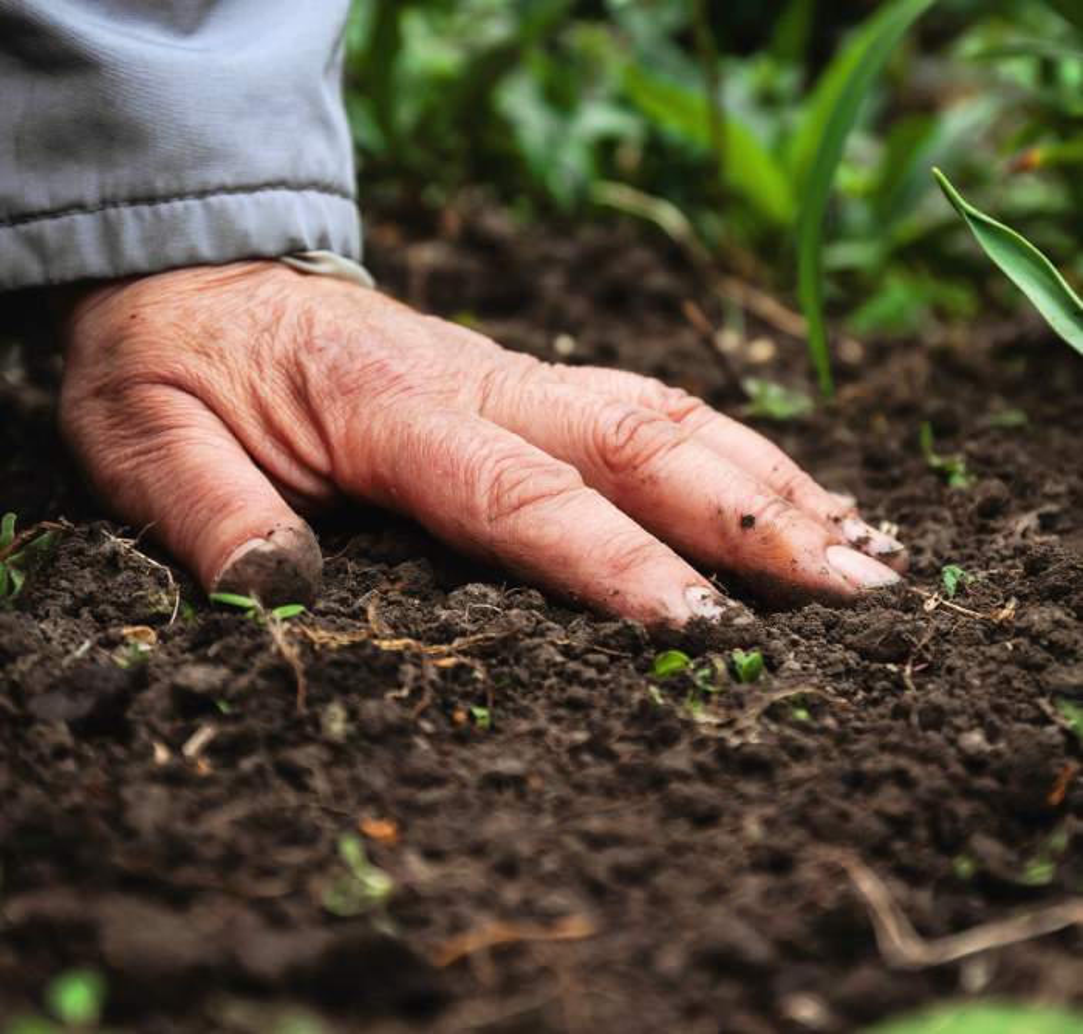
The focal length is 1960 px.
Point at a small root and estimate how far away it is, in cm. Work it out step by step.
Pixel: (511, 937)
Endpoints: (432, 952), (591, 923)
Span in pixels = sqrt((591 - 432)**2 + (952 - 923)**2) = 162 px
Physical span ~ 2.8 cm
Depth = focal length * physical span / span in pixels = 1960 * 2.8 / 162 = 33.9 cm
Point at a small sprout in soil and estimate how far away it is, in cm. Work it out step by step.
Pixel: (256, 607)
Endpoints: (208, 598), (302, 613)
Span in pixels = sqrt((302 - 208)**2 + (613 - 598)**2) = 95 px
Physical span ~ 2.0 cm
Depth = focal length * physical span / span in pixels = 1960 * 2.0 / 95 = 41.3 cm
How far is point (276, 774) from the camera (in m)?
0.376
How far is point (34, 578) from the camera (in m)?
0.440
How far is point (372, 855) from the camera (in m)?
0.358
